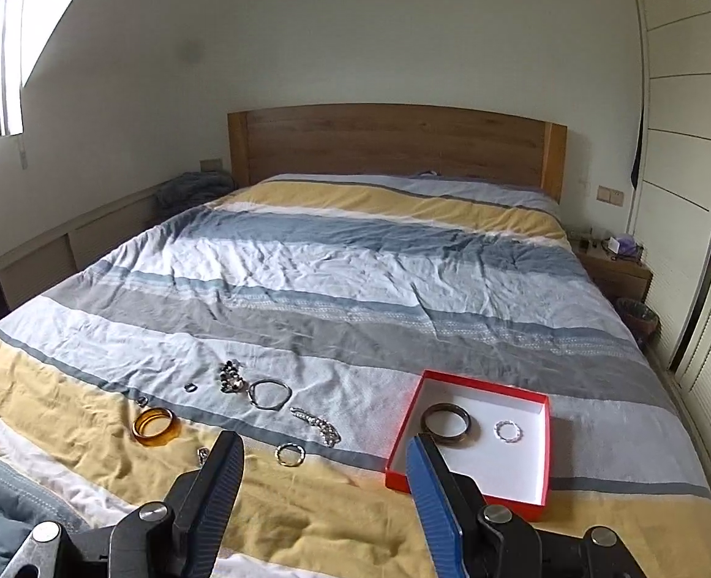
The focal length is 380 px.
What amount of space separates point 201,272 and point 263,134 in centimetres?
131.8

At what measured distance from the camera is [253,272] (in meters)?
1.024

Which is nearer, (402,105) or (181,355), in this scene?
(181,355)

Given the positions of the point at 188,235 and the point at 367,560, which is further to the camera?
the point at 188,235

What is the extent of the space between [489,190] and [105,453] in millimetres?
1722

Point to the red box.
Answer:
(406, 428)

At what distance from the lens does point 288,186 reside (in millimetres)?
1730

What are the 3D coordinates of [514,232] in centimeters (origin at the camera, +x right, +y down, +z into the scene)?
(64.1, -24.2, 142.9)

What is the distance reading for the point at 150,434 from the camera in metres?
0.475

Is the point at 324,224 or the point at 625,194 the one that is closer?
the point at 324,224

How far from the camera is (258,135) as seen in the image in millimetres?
2027

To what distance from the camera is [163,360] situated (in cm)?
63.4

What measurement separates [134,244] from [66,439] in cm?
92.2

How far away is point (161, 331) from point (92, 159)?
146.9 centimetres

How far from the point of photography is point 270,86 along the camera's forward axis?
1.928m

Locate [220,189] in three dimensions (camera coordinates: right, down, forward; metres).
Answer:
(-0.791, -0.617, 2.108)

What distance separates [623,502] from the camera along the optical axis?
0.355 meters

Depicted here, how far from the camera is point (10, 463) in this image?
0.365 metres
